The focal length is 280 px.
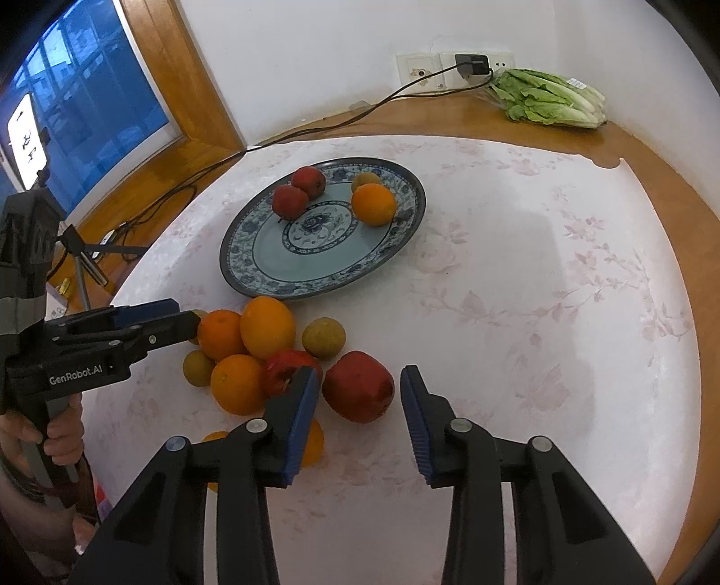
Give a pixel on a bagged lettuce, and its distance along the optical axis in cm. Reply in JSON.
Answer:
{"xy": [549, 99], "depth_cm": 25.9}

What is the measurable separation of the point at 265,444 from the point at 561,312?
0.546ft

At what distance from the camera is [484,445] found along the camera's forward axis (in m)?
0.07

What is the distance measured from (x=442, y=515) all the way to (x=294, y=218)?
24.1cm

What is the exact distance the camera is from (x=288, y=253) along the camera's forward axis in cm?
21.3

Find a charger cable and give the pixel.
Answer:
(315, 131)

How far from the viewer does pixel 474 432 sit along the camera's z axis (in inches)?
2.79

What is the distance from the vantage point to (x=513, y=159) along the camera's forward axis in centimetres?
23.4

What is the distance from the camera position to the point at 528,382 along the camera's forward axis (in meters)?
0.12

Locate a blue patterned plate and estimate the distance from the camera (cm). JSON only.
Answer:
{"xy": [315, 288], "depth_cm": 17.6}

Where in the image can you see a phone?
(26,135)

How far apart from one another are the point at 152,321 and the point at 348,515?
0.507ft

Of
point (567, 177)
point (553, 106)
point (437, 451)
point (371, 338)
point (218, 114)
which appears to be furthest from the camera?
point (218, 114)

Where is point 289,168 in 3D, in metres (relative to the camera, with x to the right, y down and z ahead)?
(-0.093, -0.175, 0.325)

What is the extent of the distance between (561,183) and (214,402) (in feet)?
1.13

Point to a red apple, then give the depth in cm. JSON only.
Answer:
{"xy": [360, 391], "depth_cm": 11.3}

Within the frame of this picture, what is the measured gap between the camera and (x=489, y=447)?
63 mm

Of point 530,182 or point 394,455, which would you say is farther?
point 530,182

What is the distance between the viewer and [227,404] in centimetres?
12.9

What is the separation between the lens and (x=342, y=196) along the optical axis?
0.24 metres

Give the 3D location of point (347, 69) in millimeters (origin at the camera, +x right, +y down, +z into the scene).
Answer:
(-24, -430, 378)

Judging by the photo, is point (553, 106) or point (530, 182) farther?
point (553, 106)
